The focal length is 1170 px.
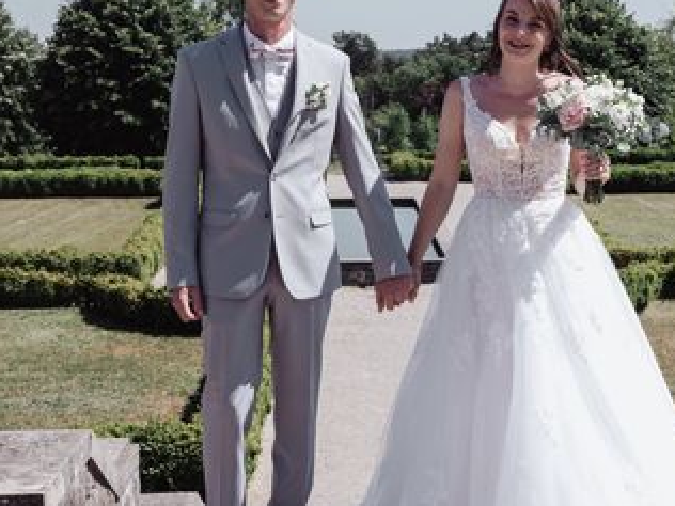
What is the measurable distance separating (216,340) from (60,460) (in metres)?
1.00

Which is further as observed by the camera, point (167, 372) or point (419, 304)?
point (419, 304)

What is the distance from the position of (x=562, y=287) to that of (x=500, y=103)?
2.44 ft

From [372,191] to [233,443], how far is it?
3.42 feet

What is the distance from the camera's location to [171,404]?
1062cm

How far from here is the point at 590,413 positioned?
4.22 m

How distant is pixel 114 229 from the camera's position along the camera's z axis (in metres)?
24.4

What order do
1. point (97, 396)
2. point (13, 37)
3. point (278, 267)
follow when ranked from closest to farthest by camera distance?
1. point (278, 267)
2. point (97, 396)
3. point (13, 37)

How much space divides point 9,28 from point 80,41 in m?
12.1

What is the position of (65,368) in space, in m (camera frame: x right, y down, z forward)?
(-2.75, 1.17, 12.12)

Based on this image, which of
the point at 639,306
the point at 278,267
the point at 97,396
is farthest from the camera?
the point at 639,306

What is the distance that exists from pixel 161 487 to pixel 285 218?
12.9 feet

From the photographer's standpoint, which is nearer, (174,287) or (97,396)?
(174,287)

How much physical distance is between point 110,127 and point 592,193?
39243 millimetres

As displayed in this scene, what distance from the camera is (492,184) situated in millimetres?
4421

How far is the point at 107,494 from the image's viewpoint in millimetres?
5534

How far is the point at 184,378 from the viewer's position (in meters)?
11.5

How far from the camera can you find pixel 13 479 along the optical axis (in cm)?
450

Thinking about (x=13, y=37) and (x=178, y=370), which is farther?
(x=13, y=37)

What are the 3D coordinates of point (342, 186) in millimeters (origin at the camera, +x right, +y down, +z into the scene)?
(144, -1622, 28893)

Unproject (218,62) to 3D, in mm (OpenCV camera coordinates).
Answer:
(-411, -665, 4174)

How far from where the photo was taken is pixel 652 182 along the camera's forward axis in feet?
97.2

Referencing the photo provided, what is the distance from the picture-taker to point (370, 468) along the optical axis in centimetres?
848
